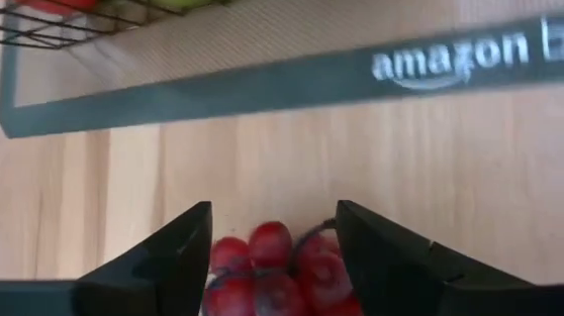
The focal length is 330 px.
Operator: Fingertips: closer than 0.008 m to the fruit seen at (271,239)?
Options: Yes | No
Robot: No
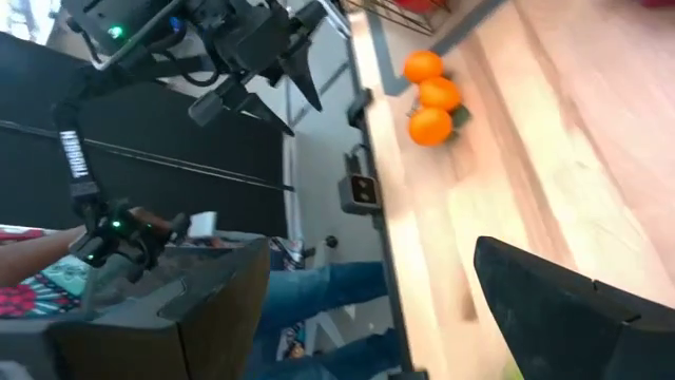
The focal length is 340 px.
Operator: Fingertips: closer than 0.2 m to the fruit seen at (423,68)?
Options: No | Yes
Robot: No
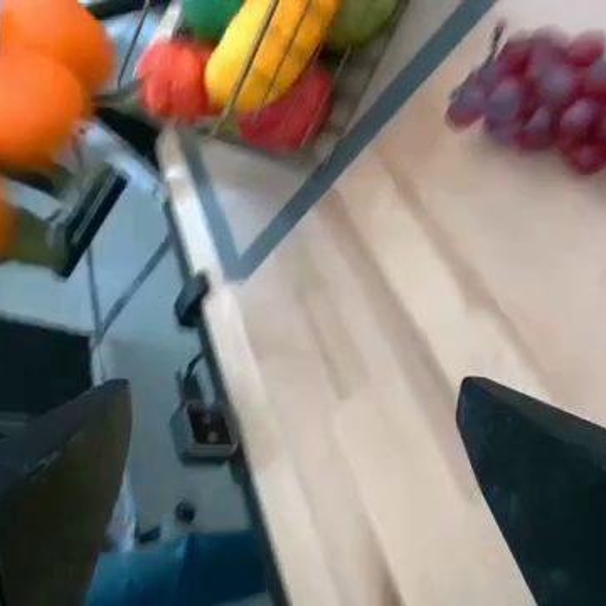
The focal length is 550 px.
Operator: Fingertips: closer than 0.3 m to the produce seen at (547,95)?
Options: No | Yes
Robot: Yes
